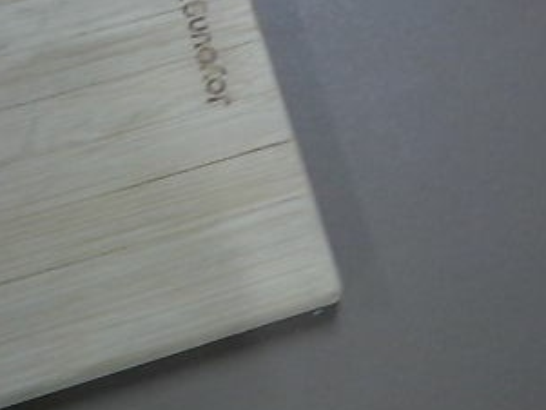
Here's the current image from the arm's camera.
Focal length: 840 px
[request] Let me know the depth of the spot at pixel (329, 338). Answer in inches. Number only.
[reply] 12.9
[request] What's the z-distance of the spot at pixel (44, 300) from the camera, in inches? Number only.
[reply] 12.5
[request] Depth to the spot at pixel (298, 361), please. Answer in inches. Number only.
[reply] 12.8
